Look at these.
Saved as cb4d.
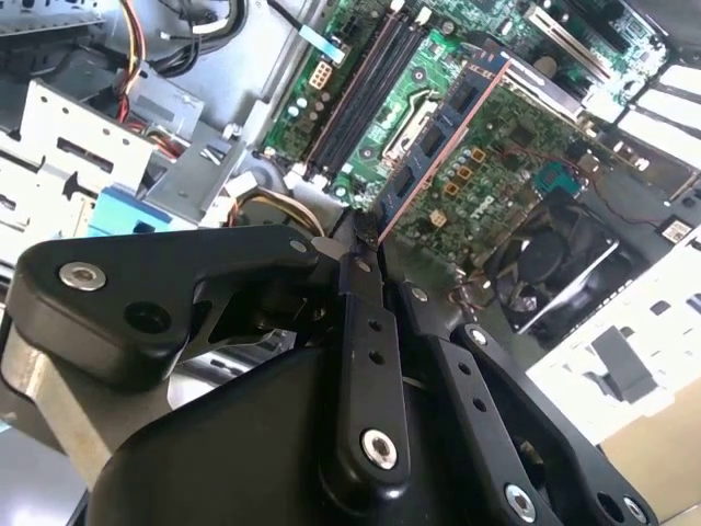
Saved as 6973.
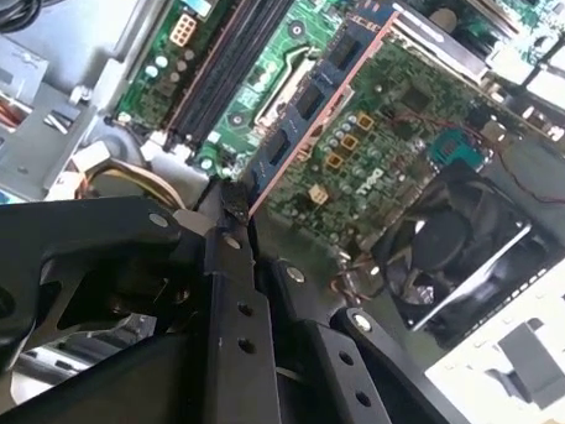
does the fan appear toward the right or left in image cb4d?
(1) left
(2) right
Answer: (2) right
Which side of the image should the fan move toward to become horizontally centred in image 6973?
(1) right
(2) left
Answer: (2) left
